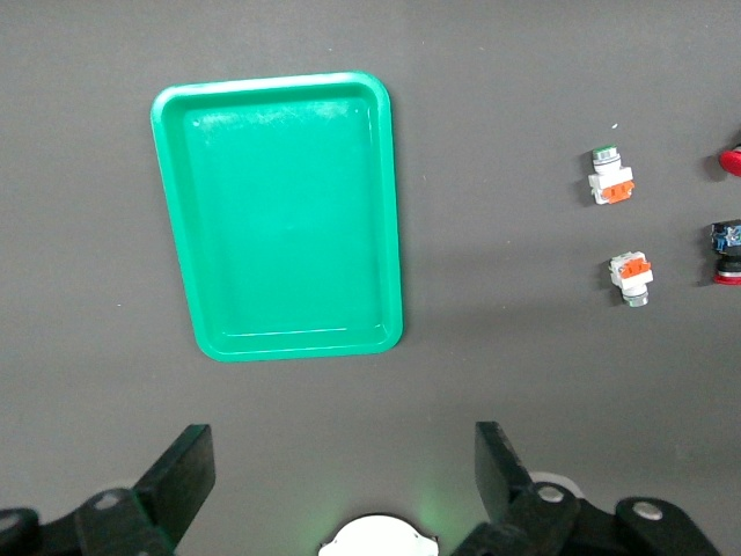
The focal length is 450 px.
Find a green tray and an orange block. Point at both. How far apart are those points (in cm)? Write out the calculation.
Green tray: at (276, 165), depth ≈ 53.2 cm
Orange block: at (621, 191), depth ≈ 51.1 cm
Gap across the image ≈ 40.1 cm
Depth gap = 53.2 − 51.1 = 2.1 cm
Distance = √(gap across the image² + depth gap²) = √(40.1² + 2.1²) = 40.2 cm
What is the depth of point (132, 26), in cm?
48.8
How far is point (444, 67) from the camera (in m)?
0.499
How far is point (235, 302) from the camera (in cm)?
58.4
